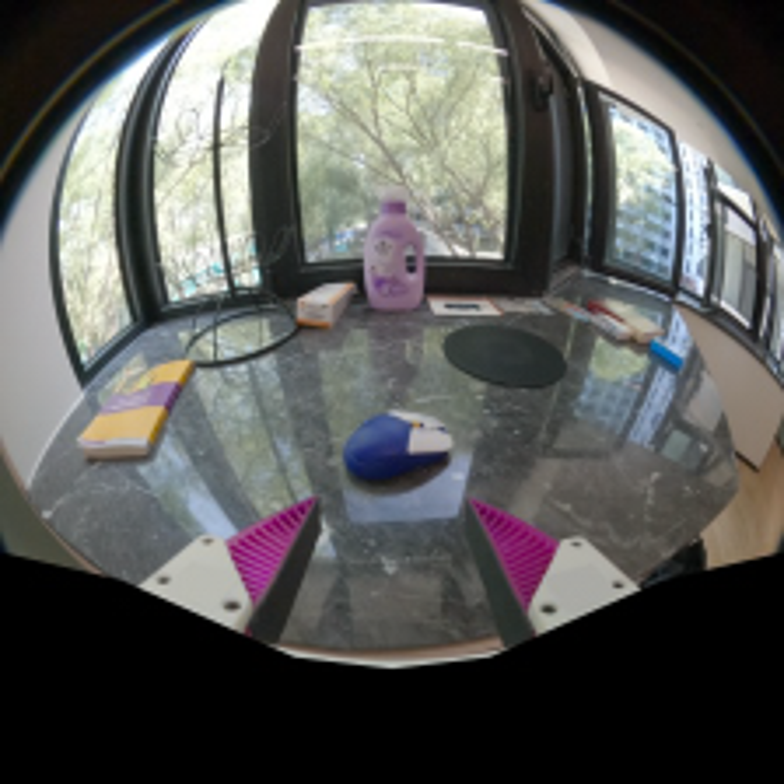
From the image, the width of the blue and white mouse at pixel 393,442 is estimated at 2 inches.
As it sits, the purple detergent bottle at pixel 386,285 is 10 inches tall.
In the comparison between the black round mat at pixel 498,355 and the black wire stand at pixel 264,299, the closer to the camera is the black round mat.
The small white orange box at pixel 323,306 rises 2 inches from the table.
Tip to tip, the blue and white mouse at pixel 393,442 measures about 4 inches.
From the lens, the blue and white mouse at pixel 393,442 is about 11 inches away.
